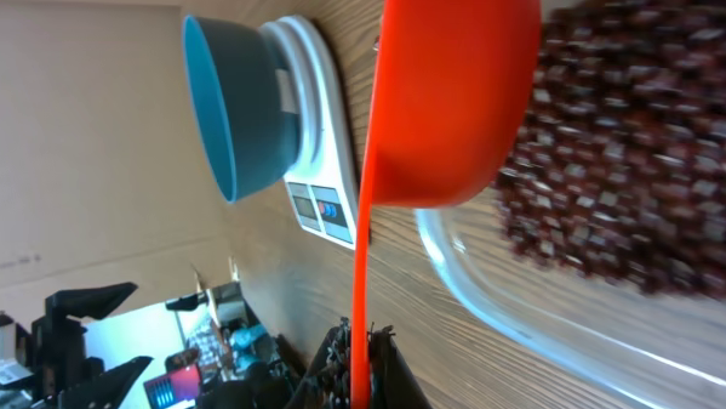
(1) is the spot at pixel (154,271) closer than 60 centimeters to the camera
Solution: No.
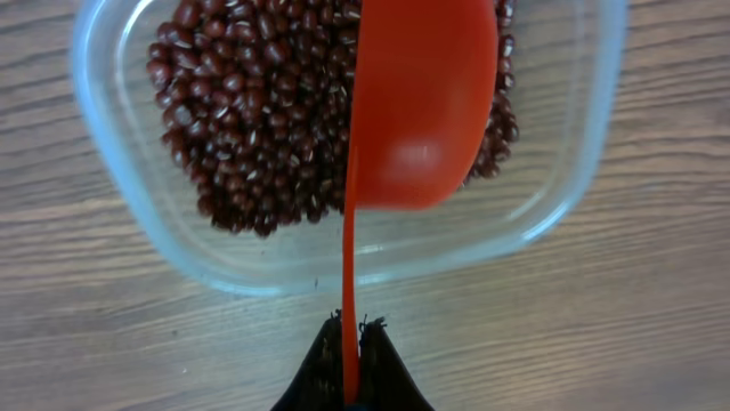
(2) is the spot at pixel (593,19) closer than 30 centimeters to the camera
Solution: Yes.
